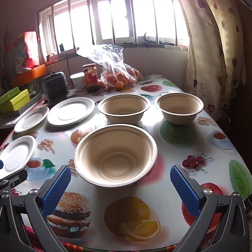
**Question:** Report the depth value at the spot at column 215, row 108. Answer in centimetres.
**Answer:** It's 47.2 centimetres away.

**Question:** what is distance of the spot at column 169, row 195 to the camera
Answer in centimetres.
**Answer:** Approximately 15.4 centimetres.

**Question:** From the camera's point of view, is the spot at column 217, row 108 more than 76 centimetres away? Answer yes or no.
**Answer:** No.

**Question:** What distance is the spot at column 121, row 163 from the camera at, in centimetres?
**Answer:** I'd estimate 21.3 centimetres.

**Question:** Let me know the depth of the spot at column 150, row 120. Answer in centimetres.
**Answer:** Somewhere near 32.0 centimetres.

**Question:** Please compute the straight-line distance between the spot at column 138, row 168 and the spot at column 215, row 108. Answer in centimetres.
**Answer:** Somewhere around 53.8 centimetres.

